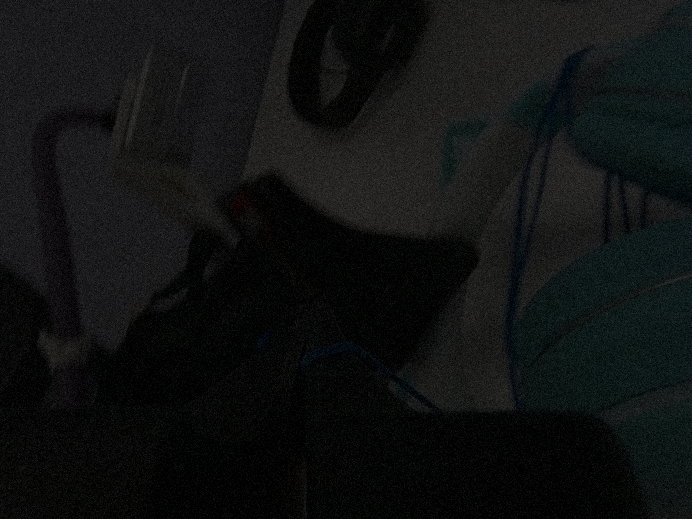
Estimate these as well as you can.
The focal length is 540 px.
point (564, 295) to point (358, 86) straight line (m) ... 0.357
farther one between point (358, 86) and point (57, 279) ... point (358, 86)
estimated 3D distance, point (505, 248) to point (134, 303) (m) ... 0.502
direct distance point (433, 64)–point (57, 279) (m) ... 0.379
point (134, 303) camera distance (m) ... 0.675
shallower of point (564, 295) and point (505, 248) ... point (564, 295)
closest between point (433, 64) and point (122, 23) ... point (433, 64)
